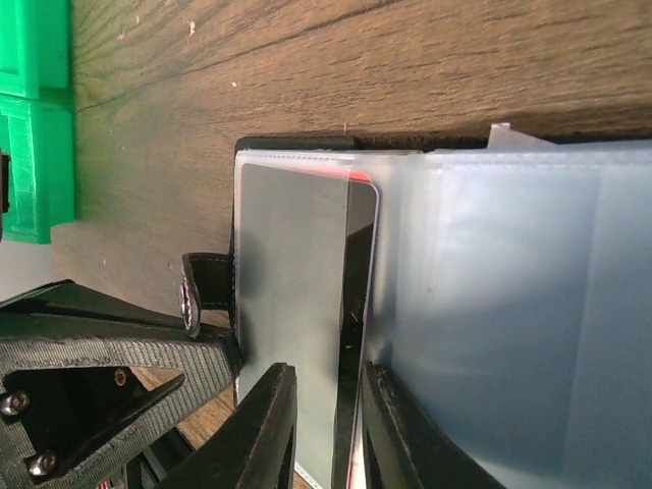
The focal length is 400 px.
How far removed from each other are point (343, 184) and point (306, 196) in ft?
0.047

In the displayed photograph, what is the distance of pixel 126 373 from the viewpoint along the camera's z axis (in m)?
0.155

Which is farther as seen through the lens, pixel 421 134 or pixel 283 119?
pixel 283 119

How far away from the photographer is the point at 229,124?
0.143m

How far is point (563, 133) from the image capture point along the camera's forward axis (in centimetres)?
6.4

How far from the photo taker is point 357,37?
0.095 meters

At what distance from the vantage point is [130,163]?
23.4 cm

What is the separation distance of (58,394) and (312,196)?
110mm

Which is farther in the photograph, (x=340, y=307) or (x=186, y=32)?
(x=186, y=32)

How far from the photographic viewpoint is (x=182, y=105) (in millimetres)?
172

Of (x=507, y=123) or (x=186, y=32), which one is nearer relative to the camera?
(x=507, y=123)

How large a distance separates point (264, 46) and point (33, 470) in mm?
148

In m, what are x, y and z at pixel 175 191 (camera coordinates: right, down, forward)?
(-0.070, -0.025, 0.187)

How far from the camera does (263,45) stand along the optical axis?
0.123m

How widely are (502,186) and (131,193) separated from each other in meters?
0.228

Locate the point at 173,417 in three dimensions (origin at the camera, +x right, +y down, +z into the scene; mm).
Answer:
(-47, 55, 125)

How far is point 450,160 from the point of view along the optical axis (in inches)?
2.70
